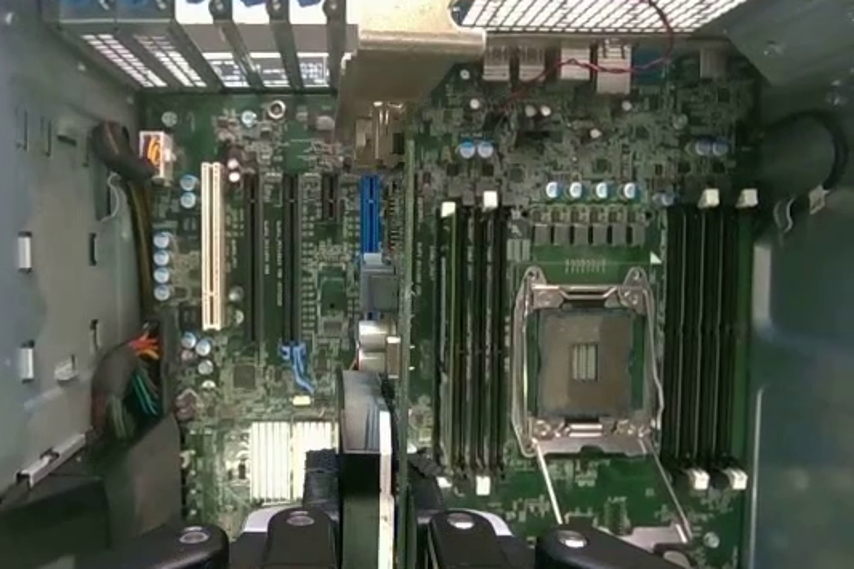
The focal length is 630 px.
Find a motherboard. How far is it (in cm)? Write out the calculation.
Position in the image: (539, 271)
Edge pixels: (159, 305), (744, 319)
Size in the image = √((744 − 159)² + (319 − 305)²) = 585 px
True size ≈ 31.3 cm
Distance = focal length × true size ÷ size in the image = 630 × 31.3 ÷ 585 = 33.7 cm
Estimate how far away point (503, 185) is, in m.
0.33
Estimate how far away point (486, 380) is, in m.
0.34
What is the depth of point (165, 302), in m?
0.33
